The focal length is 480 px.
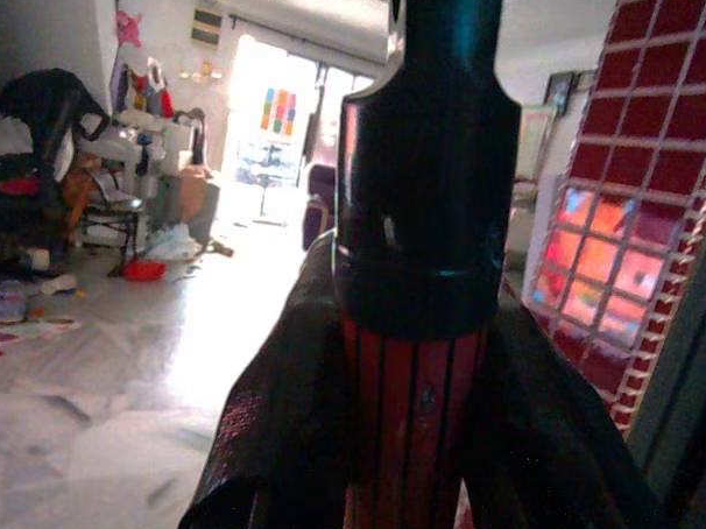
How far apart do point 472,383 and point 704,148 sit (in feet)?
1.59

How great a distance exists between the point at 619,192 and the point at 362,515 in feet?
1.67

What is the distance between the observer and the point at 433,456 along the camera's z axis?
0.07 metres

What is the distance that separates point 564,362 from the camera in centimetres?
6.0

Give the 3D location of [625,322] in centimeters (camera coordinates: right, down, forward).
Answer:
(26.8, 5.7, 46.0)

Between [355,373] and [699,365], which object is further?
[699,365]

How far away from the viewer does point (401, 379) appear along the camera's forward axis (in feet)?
0.20

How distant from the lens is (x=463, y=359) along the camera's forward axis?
0.06 metres

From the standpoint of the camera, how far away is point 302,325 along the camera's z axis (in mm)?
66

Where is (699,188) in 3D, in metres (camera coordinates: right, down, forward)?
(0.315, -0.069, 0.421)

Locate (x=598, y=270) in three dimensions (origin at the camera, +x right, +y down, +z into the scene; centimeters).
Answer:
(26.0, 0.7, 49.6)

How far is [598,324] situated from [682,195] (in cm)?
14.7

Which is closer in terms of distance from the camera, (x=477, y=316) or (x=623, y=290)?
(x=477, y=316)

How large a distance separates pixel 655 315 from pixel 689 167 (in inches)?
5.56

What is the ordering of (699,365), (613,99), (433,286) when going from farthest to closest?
1. (613,99)
2. (699,365)
3. (433,286)

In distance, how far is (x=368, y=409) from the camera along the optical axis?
66 millimetres

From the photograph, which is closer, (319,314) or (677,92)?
(319,314)

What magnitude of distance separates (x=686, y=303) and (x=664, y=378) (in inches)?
2.94

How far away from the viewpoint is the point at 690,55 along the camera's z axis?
0.44 metres

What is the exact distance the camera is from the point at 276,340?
0.07m

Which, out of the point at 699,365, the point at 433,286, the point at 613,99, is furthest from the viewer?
the point at 613,99

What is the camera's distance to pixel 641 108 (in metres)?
0.48

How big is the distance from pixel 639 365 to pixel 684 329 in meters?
0.05
